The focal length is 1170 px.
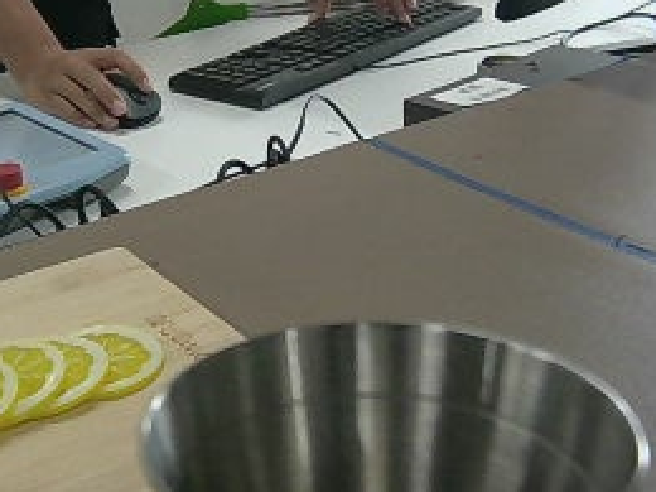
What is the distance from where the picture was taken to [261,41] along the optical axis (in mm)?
1439

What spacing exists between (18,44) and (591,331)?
0.863 m

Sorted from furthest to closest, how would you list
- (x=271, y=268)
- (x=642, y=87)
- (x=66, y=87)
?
(x=66, y=87)
(x=642, y=87)
(x=271, y=268)

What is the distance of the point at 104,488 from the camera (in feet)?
1.446

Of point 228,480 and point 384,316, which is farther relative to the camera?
point 384,316

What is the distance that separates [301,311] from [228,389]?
42.9 centimetres

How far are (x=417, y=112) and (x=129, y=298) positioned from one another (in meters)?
0.487

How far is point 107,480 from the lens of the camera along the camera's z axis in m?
0.446

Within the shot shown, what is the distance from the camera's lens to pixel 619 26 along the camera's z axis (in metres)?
1.443

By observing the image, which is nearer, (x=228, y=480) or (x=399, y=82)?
(x=228, y=480)

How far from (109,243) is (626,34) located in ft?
2.979

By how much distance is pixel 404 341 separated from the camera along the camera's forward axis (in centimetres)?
17.9

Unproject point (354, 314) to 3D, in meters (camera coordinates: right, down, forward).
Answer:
(0.013, 0.034, 0.597)

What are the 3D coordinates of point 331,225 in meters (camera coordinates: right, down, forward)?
(0.002, -0.012, 0.696)

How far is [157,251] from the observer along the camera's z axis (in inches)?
26.30

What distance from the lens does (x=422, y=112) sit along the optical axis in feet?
3.304

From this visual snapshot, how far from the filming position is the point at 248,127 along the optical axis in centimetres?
116.3

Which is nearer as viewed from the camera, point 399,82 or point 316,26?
point 399,82

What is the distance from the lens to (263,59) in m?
1.313

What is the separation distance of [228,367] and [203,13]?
140.9 centimetres

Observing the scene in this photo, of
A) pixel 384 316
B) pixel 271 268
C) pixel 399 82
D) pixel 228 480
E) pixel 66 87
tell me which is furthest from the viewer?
pixel 399 82

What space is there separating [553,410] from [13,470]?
32.7cm

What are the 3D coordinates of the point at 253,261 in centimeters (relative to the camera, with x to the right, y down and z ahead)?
(-4.2, 0.8, 65.5)
